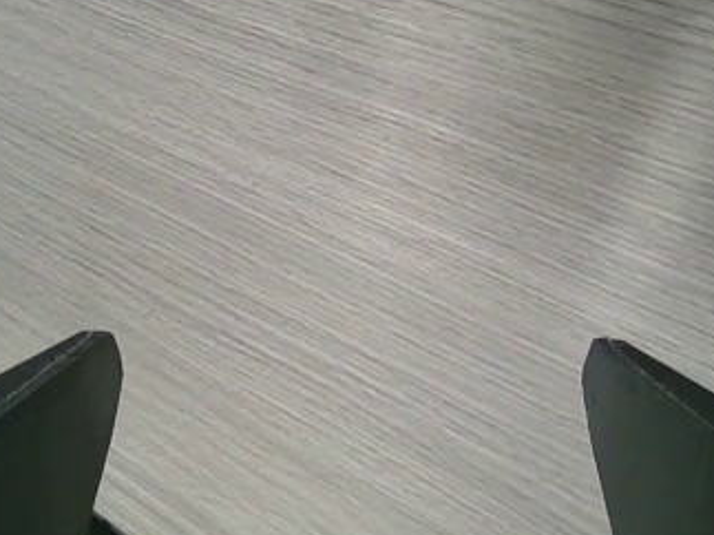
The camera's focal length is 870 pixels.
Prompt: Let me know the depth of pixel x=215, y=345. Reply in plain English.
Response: The estimated depth of pixel x=215, y=345 from the camera is 12.5 inches.

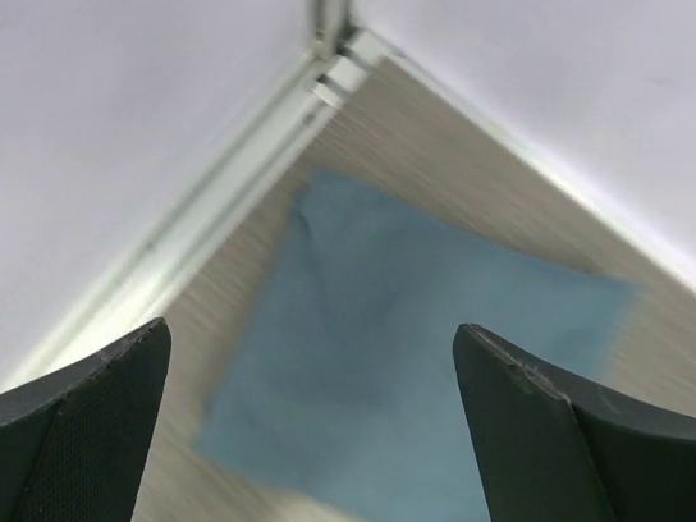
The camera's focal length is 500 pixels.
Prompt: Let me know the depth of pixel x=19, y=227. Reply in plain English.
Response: The estimated depth of pixel x=19, y=227 from the camera is 10.1 inches.

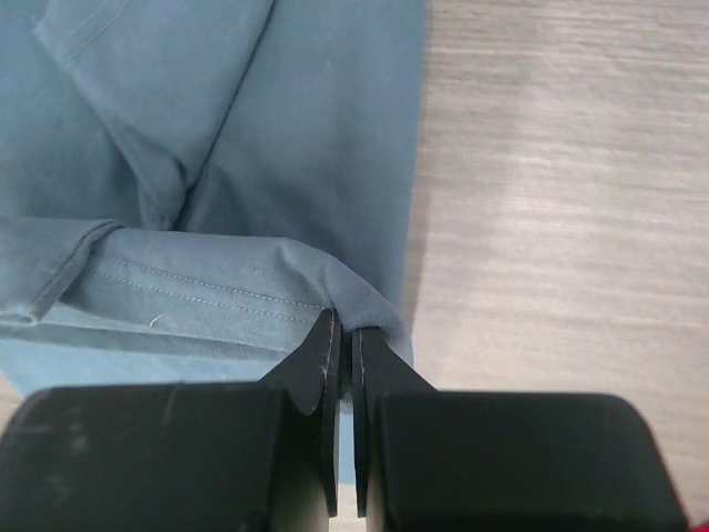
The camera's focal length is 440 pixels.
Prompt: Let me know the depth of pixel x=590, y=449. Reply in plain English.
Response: The estimated depth of pixel x=590, y=449 from the camera is 1.2 inches.

